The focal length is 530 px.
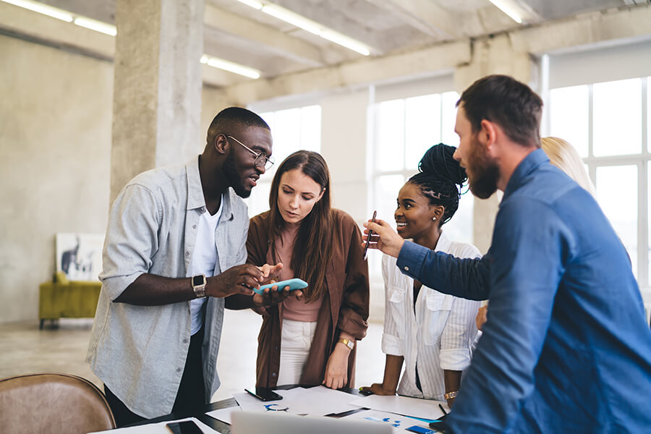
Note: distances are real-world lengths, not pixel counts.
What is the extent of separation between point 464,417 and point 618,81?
8611mm

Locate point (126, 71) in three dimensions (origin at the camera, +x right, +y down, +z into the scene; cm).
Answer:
(-175, -127, 466)

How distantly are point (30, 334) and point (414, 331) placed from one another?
7.76m

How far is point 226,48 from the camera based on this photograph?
34.6 feet

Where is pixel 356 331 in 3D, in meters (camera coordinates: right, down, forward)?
(0.14, 0.52, 2.40)

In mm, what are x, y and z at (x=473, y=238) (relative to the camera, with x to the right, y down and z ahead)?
(2468, 356, 8859)

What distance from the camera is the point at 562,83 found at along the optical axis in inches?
334

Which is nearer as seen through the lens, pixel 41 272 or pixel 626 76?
pixel 626 76

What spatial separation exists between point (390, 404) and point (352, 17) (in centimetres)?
812

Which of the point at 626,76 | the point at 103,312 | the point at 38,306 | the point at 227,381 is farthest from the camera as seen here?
the point at 38,306

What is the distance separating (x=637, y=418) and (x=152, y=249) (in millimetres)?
1576

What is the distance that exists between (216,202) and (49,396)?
2.99 feet

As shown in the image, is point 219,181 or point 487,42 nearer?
point 219,181

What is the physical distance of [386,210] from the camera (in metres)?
10.7

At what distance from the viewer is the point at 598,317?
38.2 inches

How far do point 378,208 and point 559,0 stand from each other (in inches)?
192

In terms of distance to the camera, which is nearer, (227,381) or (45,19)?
(227,381)

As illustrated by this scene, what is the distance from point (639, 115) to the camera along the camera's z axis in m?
7.89

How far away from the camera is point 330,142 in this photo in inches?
433

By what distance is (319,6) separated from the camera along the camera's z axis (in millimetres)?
8461

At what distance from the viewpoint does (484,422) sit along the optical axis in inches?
35.6

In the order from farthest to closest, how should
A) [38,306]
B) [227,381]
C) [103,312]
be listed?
[38,306] → [227,381] → [103,312]

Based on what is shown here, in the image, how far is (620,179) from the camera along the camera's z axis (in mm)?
8031
